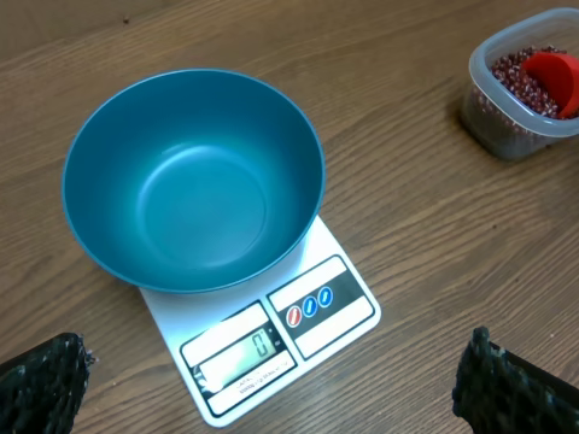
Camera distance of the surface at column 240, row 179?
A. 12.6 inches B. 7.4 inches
A. 12.6 inches
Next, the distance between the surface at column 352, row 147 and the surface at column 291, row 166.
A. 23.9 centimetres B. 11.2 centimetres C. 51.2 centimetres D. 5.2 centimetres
B. 11.2 centimetres
